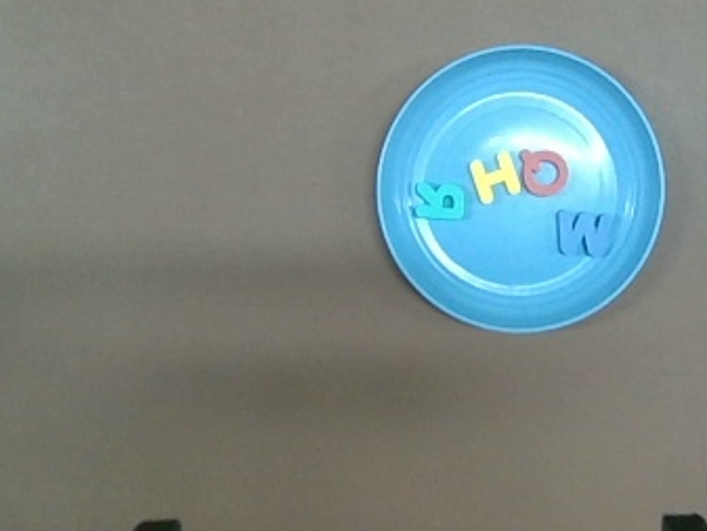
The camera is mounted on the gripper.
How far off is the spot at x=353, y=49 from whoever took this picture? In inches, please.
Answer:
22.7 in from the camera.
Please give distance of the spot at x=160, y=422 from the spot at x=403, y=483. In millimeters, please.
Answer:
My estimate is 186 mm.
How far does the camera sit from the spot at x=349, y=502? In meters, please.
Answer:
0.617 m, roughly.
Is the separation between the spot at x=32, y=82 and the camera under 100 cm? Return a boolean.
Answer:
true
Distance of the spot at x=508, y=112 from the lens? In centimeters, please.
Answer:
Depth: 55.9 cm.
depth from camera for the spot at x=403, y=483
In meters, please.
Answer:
Its depth is about 0.608 m.
